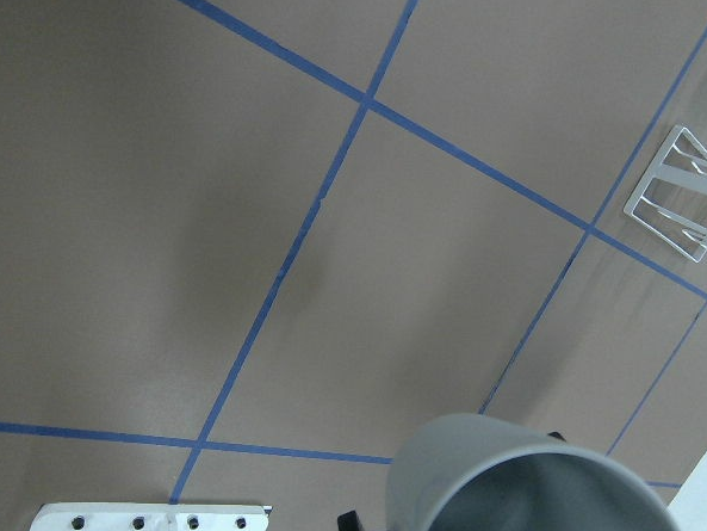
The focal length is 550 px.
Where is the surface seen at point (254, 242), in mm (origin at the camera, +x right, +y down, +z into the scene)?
(-94, -21, 526)

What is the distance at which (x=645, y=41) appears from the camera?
2.132ft

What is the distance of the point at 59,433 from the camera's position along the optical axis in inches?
20.24

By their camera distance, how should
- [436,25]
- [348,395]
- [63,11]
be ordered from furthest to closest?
[348,395]
[436,25]
[63,11]

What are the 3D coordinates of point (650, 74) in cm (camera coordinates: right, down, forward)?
(36.3, -23.4, 67.6)

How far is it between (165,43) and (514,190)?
41.1 cm

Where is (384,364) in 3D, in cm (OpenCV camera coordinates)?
(3.8, 12.0, 67.0)

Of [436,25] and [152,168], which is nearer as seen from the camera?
[152,168]

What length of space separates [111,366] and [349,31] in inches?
14.60

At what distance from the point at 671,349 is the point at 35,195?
1006 mm

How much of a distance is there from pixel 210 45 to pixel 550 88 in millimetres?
375

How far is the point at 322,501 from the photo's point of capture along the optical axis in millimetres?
720

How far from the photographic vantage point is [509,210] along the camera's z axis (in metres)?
0.661

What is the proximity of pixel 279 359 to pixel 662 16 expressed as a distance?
593 millimetres

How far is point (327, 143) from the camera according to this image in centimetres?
52.0

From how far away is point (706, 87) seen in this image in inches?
28.87

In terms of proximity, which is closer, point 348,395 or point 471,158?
point 471,158

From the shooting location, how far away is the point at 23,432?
1.632ft

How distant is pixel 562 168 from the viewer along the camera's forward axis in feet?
2.206

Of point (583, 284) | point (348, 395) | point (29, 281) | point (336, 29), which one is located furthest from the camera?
point (583, 284)

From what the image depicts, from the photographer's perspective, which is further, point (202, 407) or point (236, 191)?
point (202, 407)

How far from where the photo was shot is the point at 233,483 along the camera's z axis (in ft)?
2.091

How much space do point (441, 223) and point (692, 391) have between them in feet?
2.609
